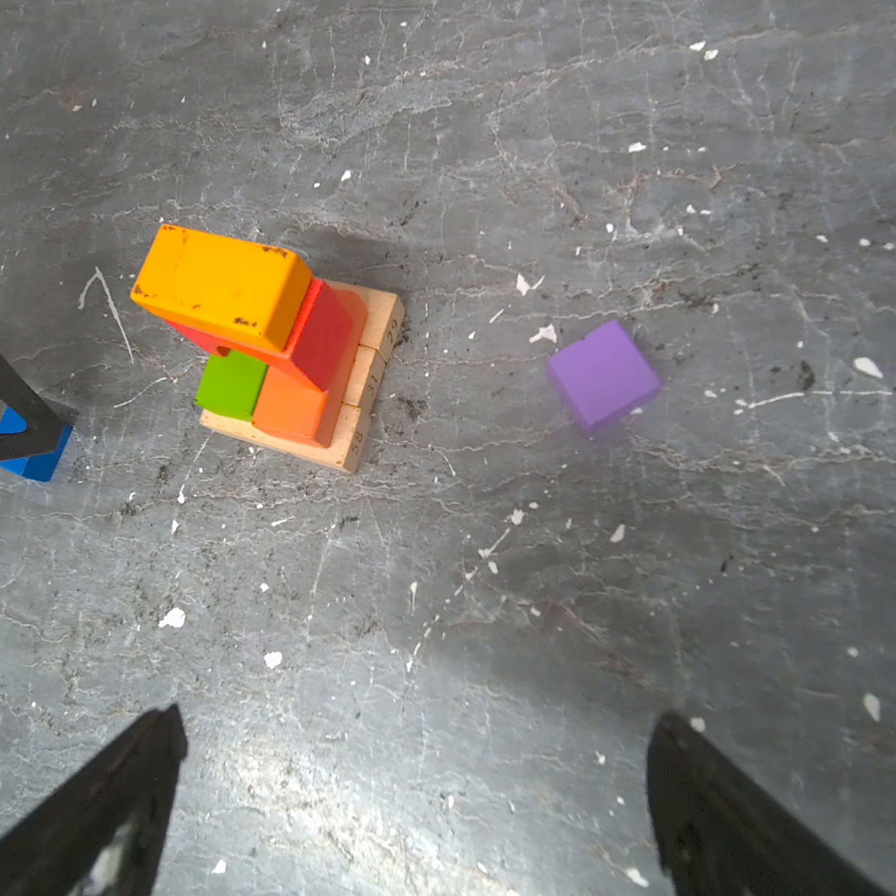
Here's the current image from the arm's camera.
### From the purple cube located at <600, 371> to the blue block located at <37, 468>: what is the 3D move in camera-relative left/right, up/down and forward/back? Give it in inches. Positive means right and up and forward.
-10.1, -1.4, 2.6

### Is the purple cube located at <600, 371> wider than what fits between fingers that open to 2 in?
no

